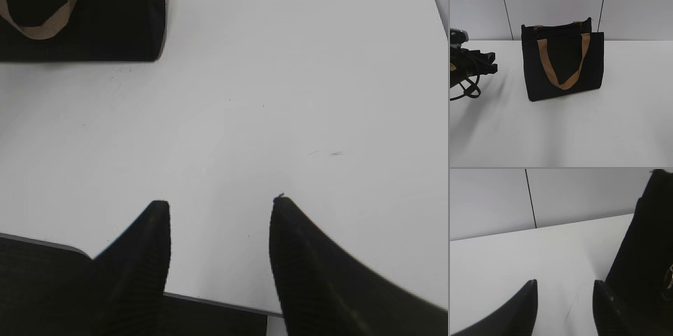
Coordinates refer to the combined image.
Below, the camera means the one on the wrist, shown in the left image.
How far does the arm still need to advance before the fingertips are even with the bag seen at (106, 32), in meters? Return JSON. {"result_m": 0.346}
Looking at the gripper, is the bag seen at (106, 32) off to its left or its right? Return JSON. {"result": "left"}
